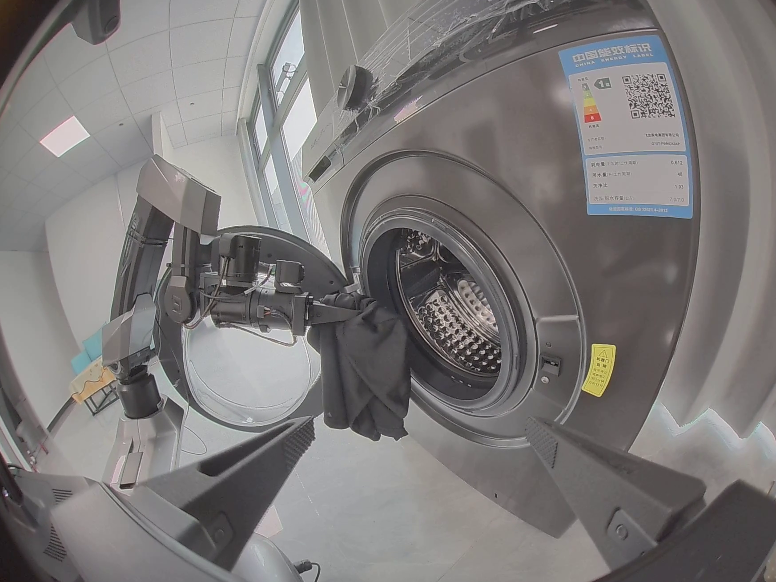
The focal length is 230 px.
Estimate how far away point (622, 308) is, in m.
0.13
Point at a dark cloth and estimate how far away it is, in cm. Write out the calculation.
Position in the image: (364, 349)
Edge pixels: (321, 369), (407, 363)
Size in pixels = sqrt((407 - 321)**2 + (369 - 363)**2) = 86 px
Actual size ~ 12.7 cm
Depth = focal length * actual size / size in pixels = 230 * 12.7 / 86 = 34.0 cm
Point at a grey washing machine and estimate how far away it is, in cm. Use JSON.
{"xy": [456, 204], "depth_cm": 20.8}
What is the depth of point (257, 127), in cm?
236.2
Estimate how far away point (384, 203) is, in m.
0.29
